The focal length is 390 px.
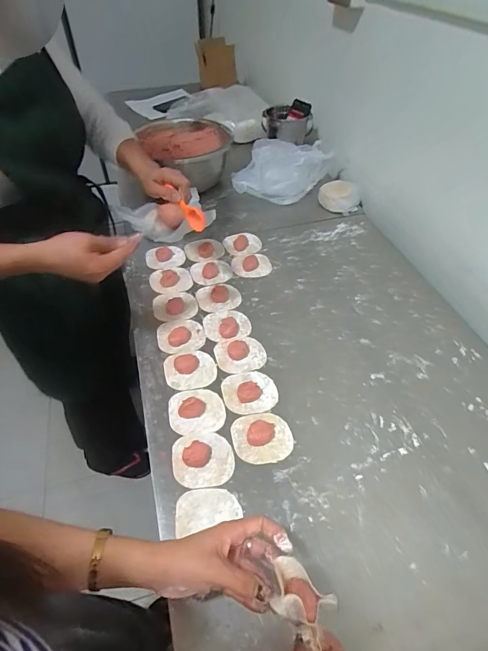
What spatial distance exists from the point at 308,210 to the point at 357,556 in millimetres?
776

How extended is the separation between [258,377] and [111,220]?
51.7 cm

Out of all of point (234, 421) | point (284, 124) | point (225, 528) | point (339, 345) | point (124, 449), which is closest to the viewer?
point (225, 528)

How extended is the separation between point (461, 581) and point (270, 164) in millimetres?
1010

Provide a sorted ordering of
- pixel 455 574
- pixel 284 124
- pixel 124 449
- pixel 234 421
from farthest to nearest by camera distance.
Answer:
pixel 124 449
pixel 284 124
pixel 234 421
pixel 455 574

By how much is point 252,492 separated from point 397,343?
0.373m

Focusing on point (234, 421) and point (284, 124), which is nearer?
point (234, 421)

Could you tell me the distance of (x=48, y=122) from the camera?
68.7cm

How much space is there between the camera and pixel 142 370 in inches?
25.86

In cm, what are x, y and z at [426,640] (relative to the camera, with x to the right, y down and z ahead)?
(19.8, 34.2, 43.0)

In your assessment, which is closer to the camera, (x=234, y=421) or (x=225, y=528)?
(x=225, y=528)

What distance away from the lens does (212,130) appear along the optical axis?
1.095m

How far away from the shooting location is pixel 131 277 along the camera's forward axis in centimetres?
83.3

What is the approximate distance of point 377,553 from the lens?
482 mm

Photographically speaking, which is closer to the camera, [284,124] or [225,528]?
[225,528]

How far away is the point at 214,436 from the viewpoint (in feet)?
1.894

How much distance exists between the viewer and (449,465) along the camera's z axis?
0.555 meters

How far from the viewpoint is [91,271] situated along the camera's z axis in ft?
1.767

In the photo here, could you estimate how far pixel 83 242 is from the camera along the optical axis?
0.520 metres

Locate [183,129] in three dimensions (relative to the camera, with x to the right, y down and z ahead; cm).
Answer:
(-17.1, -55.9, 109.0)

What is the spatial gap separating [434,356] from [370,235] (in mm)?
368

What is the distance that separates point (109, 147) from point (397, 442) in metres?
0.743

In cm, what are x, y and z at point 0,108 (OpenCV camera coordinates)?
(-40.7, -36.4, 63.1)
